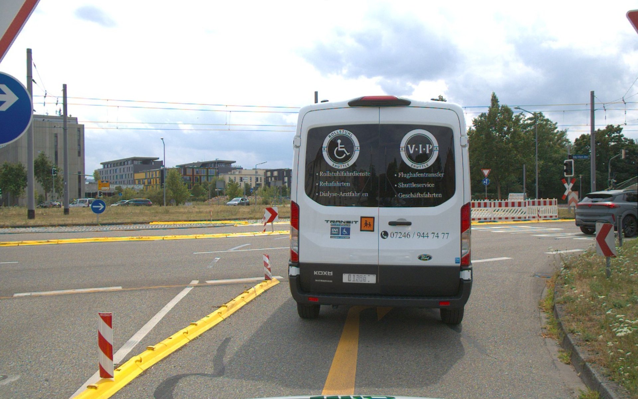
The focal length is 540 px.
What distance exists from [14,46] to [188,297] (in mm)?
4455

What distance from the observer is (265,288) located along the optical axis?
338 inches

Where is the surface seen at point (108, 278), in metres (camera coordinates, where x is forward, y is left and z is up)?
(9.92, 3.98, -1.44)

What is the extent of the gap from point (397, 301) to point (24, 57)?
13.4 feet

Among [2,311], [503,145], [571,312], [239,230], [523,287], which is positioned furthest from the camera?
[503,145]

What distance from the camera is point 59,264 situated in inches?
458

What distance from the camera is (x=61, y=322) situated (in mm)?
6546

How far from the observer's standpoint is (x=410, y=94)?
547 cm

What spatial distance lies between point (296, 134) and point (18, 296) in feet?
18.3

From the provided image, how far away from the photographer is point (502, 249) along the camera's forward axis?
14.2 m

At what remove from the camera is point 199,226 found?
2200 cm

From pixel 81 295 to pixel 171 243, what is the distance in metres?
7.64

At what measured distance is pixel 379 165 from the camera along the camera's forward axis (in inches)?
214

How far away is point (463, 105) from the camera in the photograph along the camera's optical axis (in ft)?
18.0

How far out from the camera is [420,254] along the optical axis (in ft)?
17.6

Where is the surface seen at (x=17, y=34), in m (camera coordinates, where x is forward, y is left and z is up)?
(4.47, 2.55, 1.28)

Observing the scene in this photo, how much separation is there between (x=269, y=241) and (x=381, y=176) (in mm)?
11151

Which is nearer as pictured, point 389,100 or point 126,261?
point 389,100

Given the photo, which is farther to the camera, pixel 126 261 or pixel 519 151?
pixel 519 151

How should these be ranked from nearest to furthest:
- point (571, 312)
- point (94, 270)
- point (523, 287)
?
point (571, 312) < point (523, 287) < point (94, 270)

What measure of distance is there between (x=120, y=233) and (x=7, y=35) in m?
16.1

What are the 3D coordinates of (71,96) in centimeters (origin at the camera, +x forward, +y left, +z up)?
(459, 216, 81)

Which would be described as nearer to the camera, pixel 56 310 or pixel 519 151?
pixel 56 310
